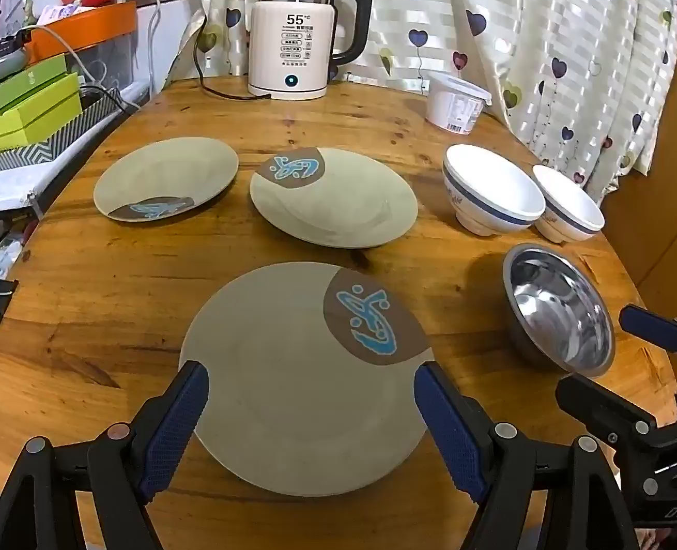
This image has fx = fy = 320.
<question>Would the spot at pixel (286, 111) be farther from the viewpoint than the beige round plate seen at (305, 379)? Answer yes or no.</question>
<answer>Yes</answer>
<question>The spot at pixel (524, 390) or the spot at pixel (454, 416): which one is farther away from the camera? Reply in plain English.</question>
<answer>I'd go with the spot at pixel (524, 390).</answer>
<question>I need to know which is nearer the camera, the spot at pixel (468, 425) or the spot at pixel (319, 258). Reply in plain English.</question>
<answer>The spot at pixel (468, 425) sits closer.</answer>
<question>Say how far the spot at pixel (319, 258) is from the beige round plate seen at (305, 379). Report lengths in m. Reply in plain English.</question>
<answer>Straight line: 0.100 meters.</answer>
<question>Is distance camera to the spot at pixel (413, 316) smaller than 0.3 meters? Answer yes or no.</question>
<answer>Yes</answer>
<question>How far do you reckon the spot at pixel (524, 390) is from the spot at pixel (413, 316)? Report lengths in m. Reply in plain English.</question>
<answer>approx 0.107 meters</answer>
